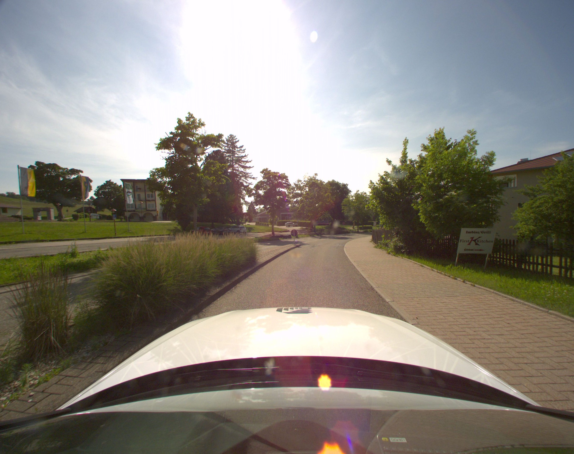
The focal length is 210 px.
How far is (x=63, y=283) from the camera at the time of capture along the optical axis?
271 centimetres

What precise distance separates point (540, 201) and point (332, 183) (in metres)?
58.5

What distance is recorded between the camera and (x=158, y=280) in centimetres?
332

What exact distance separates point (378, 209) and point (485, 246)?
5122mm

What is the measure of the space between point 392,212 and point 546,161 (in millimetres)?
25068

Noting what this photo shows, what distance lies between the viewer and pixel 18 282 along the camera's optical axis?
2431mm

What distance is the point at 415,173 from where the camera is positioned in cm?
945

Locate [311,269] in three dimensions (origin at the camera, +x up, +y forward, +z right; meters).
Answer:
(-1.55, 7.65, 0.72)

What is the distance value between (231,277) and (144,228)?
35.9m

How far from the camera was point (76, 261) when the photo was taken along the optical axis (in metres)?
7.92

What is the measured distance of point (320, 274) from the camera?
6.75 metres

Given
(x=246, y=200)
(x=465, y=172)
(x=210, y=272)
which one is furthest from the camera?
(x=246, y=200)

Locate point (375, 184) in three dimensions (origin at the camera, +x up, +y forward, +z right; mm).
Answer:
(2004, 10588, 4139)

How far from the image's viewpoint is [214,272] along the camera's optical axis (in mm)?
5883

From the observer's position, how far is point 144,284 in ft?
10.7

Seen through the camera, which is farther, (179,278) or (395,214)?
(395,214)

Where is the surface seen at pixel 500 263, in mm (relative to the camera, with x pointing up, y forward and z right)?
(-1340, 7758, 7573)

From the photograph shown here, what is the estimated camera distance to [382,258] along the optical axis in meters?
9.60

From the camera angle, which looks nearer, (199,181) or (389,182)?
(389,182)

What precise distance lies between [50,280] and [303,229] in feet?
193

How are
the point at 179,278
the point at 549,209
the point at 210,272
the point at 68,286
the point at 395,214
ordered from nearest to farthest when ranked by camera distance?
the point at 68,286
the point at 179,278
the point at 210,272
the point at 395,214
the point at 549,209

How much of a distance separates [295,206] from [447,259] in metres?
49.2

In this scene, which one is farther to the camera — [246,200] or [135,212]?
[135,212]
